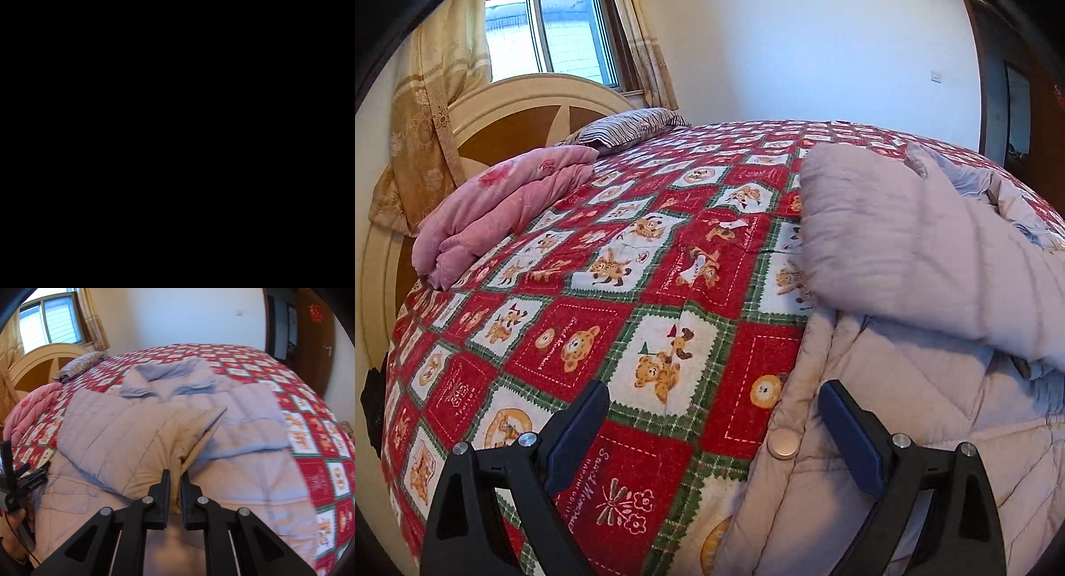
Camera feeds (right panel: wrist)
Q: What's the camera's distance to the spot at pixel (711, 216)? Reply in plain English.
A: 29.8 cm, roughly.
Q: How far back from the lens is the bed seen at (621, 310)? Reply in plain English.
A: 20.4 cm, roughly.
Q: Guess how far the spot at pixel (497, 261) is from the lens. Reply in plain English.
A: About 34.6 cm.
